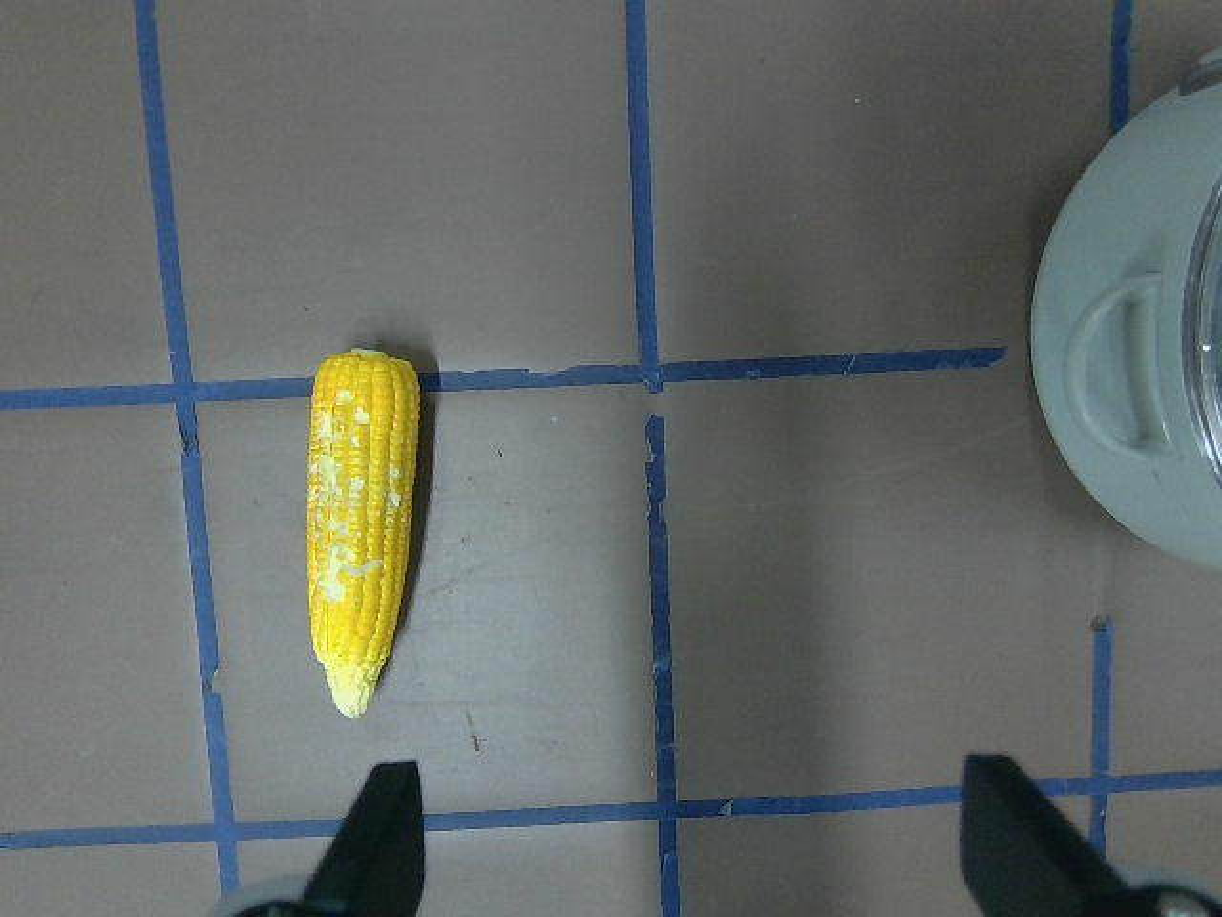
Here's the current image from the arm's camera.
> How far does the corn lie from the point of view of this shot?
40.7 cm.
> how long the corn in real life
18.3 cm.
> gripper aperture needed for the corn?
4.6 cm.
